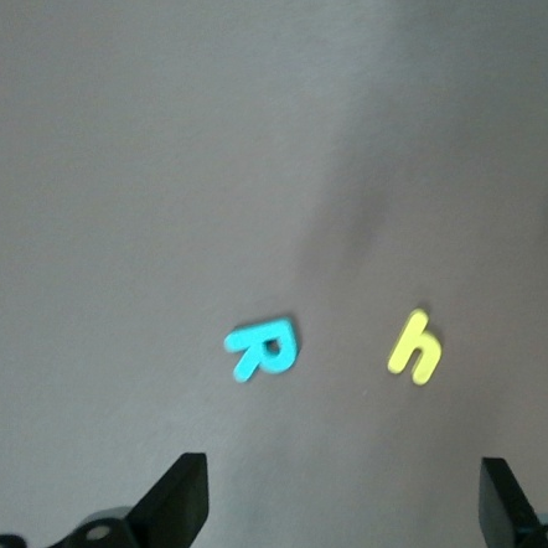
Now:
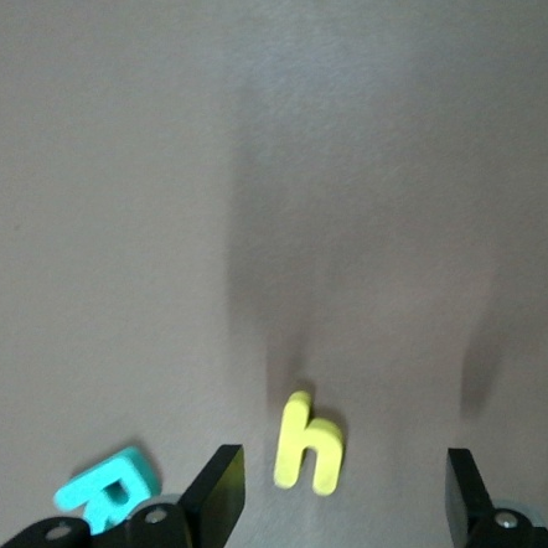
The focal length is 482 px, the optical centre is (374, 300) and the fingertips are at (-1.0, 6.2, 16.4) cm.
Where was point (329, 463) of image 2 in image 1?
[429, 362]
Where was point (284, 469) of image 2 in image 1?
[397, 359]
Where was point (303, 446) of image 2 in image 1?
[415, 346]
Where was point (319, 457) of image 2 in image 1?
[424, 357]
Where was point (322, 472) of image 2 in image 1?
[422, 368]
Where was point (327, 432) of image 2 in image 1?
[434, 341]
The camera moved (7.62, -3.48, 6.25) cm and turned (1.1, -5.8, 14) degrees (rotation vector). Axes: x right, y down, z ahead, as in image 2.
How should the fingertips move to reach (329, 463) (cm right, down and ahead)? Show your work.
Same point in image 1: (429, 362)
Lens distortion: small
Corrected for the turn = (429, 362) rotated by (-1.1, 5.8, -14) degrees = (494, 351)
Shift in x = 494 - 329 = 165 px
Pixels from centre = 494 - 374 = 120 px
Depth = (focal length * move right - pixels from centre * move ahead) / shift = (482 * 7.62 - 120 * 6.25) / 165 = (3672.84 - 750) / 165 = 2922.84 / 165 = 17.7 cm
Right of the camera = (x - centre x) * depth / focal length = (329 - 374) * 17.7 / 482 = -1.7 cm
Down from the camera = (y - centre y) * depth / focal length = (463 - 300) * 17.7 / 482 = 6.0 cm
From the fingertips = (right, down, depth) - fingertips = (-1.7, 6.0, 17.7) - (-1.0, 6.2, 16.4) = (-0.7, -0.2, 1.3) cm
Between the fingers? maybe
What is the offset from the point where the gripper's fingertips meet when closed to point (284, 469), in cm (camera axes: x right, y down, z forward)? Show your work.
Same point in image 1: (397, 359)
Lens distortion: small
Corrected for the turn = (397, 359) rotated by (-1.1, 5.8, -14) degrees = (461, 356)
Shift in x = 461 - 284 = 177 px
Pixels from centre = 461 - 374 = 87 px
Depth = (focal length * move right - pixels from centre * move ahead) / shift = (482 * 7.62 - 87 * 6.25) / 177 = (3672.84 - 543.75) / 177 = 3129.09 / 177 = 17.7 cm
Right of the camera = (x - centre x) * depth / focal length = (284 - 374) * 17.7 / 482 = -3.3 cm
Down from the camera = (y - centre y) * depth / focal length = (469 - 300) * 17.7 / 482 = 6.2 cm
From the fingertips = (right, down, depth) - fingertips = (-3.3, 6.2, 17.7) - (-1.0, 6.2, 16.4) = (-2.3, 0.0, 1.3) cm
Between the fingers? maybe
